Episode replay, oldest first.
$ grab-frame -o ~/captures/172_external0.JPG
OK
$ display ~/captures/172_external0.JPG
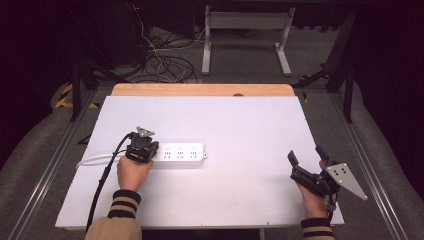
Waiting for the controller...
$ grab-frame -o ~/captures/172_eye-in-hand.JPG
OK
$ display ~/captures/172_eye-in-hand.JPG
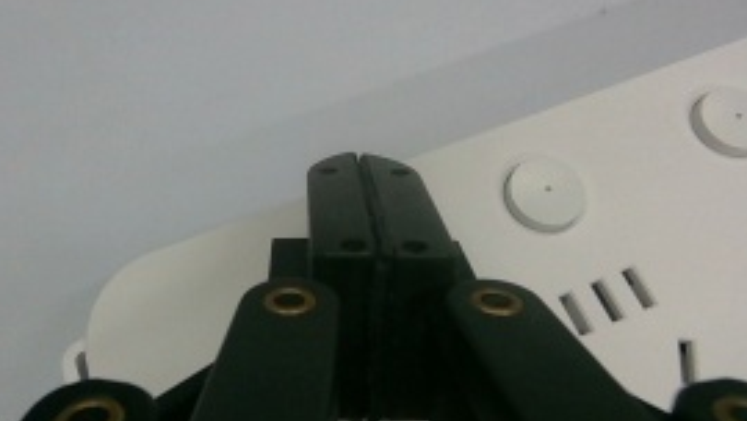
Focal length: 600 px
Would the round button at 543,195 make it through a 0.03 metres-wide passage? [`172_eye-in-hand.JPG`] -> yes
